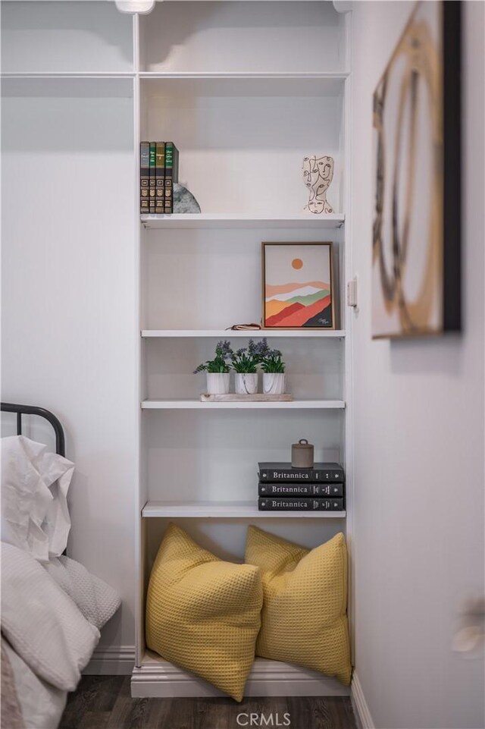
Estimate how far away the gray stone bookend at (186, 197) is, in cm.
241.8
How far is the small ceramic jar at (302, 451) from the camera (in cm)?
241.8
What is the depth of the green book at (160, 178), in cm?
235.4
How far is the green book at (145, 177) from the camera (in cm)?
235.7
